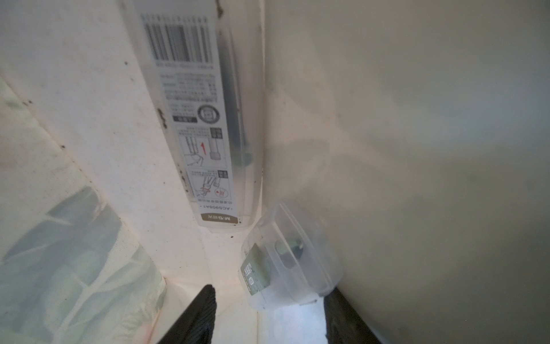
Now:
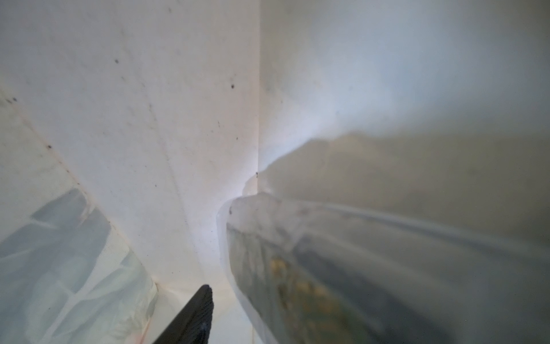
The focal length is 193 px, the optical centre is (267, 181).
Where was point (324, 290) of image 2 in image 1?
moved
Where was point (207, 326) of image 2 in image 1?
on the gripper
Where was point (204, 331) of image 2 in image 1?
on the gripper
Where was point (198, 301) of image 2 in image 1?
on the gripper
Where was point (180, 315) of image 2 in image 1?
on the gripper
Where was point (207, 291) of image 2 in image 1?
on the gripper
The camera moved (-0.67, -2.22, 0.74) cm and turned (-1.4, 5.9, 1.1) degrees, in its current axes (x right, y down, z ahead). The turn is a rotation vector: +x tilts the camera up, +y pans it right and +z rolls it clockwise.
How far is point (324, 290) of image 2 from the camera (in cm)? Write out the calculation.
Same point in image 1: it moved, so can't triangulate
Estimated depth ≈ 8.8 cm
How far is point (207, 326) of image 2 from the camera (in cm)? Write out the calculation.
Same point in image 1: it moves with the camera, so can't triangulate
Estimated depth ≈ 8.4 cm
